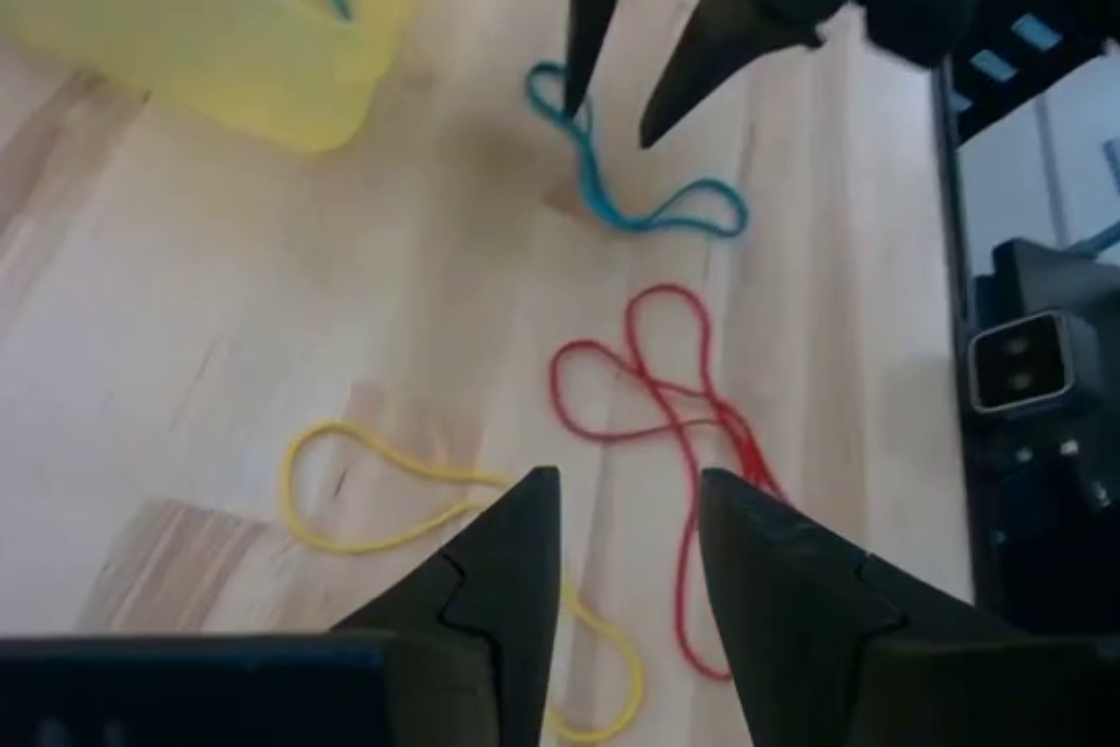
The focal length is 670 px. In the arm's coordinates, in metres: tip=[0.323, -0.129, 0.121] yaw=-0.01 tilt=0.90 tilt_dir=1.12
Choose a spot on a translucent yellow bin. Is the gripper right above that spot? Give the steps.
Translucent yellow bin: at (287, 90)
Where the gripper would land: (430, 584)
Gap right in the picture ≈ -0.069 m
Gap up in the picture ≈ 0.156 m
Picture right, in the arm's axes = (cos(yaw), sin(yaw)) = (cos(-0.01), sin(-0.01)) = (1.000, -0.010)
Picture up, in the arm's axes = (-sin(yaw), cos(yaw)) = (0.010, 1.000)
Move = gap right × picture right + gap up × picture up = -0.069 × (1.000, -0.010) + 0.156 × (0.010, 1.000) = (-0.067, 0.157) m
Target = tip + move = (0.323, -0.129) + (-0.067, 0.157) = (0.256, 0.028) m
Length of the move = √((-0.067)² + 0.157²) = 0.171 m
Lined up (within 0.02 m)? 0.171 ≥ 0.02, so no
